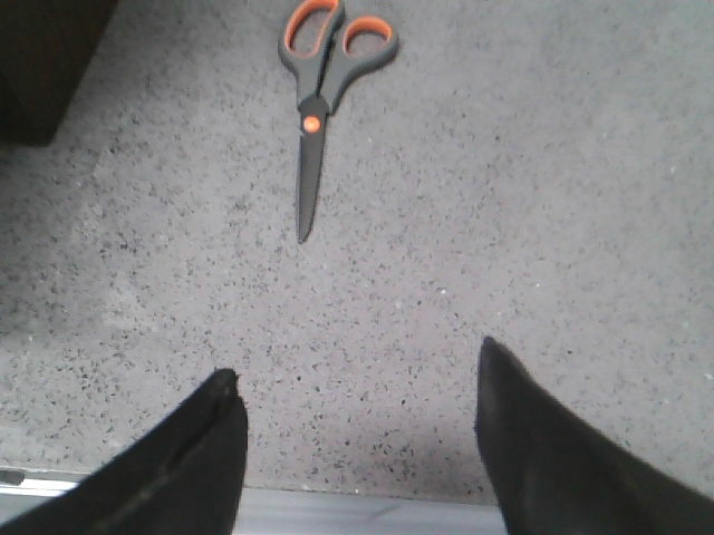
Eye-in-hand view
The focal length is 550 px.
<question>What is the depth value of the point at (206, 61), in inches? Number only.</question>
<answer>14.3</answer>
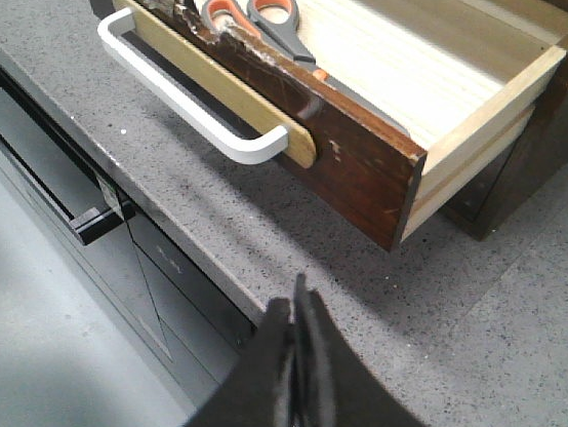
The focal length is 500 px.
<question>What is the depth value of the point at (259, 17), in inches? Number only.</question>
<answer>15.0</answer>
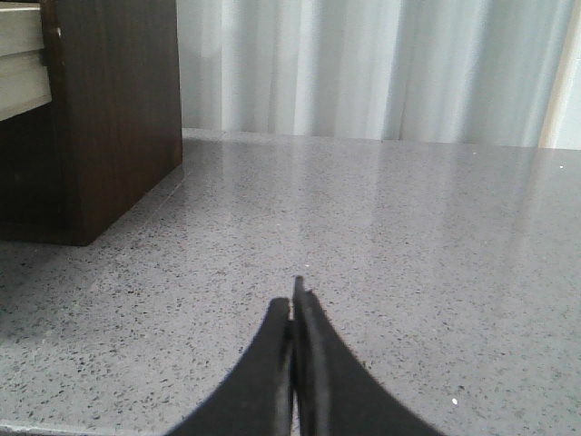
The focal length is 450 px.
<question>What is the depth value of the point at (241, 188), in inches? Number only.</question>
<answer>20.1</answer>
